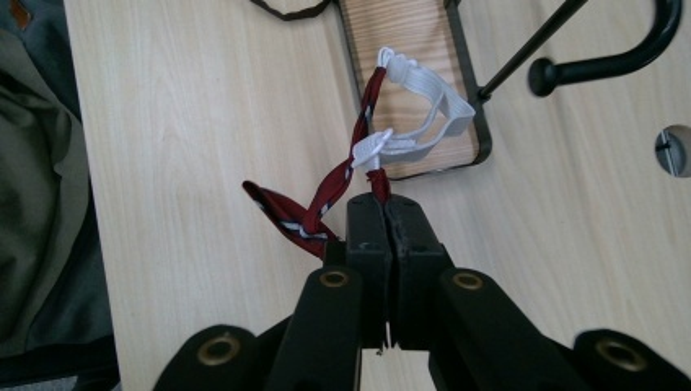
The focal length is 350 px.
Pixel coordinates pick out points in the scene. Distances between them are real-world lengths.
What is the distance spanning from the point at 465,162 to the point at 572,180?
4.07 inches

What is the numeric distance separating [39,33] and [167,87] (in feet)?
0.565

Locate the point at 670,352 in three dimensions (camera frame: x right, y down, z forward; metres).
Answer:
(0.282, 0.135, 0.304)

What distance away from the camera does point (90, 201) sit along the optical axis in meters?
0.343

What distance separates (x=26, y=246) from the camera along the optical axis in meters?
0.326

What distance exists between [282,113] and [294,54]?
0.177 ft

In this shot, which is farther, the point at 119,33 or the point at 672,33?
the point at 119,33

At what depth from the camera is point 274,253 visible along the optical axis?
0.965ft

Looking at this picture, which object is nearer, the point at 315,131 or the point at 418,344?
the point at 418,344

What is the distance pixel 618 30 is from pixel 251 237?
1.261 feet

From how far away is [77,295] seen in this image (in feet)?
1.159

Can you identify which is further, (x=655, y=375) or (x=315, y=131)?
(x=315, y=131)

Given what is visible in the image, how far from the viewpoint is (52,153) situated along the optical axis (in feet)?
1.154

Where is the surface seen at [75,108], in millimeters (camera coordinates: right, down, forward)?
(-269, -88, 351)

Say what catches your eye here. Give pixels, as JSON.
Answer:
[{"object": "red striped tie", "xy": [315, 209]}]

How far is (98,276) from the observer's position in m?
0.355

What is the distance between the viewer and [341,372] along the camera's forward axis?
50mm

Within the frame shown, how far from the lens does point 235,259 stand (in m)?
0.291
